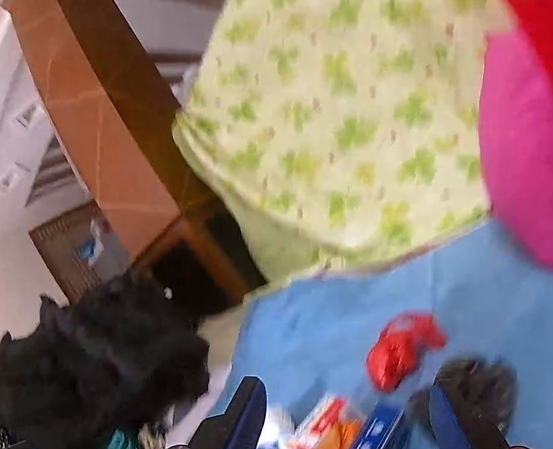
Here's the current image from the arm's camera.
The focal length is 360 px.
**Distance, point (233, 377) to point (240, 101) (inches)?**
35.0

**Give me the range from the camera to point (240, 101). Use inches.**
47.9

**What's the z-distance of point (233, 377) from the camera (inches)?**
31.2

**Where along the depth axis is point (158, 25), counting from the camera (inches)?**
118.5

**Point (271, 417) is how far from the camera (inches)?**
18.3

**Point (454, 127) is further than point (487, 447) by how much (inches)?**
32.0

